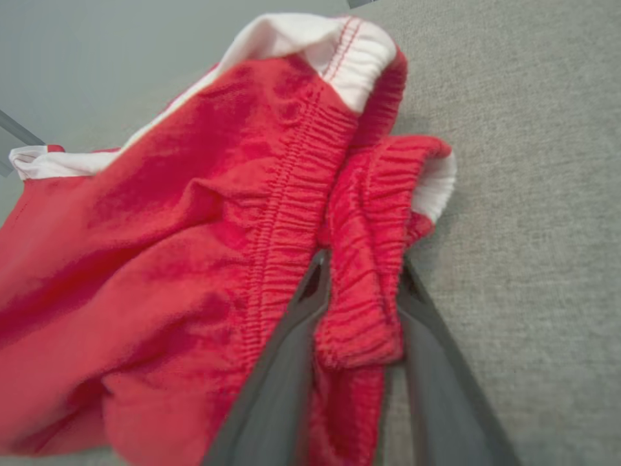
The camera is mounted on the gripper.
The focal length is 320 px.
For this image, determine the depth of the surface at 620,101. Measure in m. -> 0.088
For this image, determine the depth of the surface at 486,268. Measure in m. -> 0.082
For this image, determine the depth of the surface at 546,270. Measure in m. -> 0.074
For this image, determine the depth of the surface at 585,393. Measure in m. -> 0.060
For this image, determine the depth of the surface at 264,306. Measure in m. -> 0.094
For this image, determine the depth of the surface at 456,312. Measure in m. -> 0.080
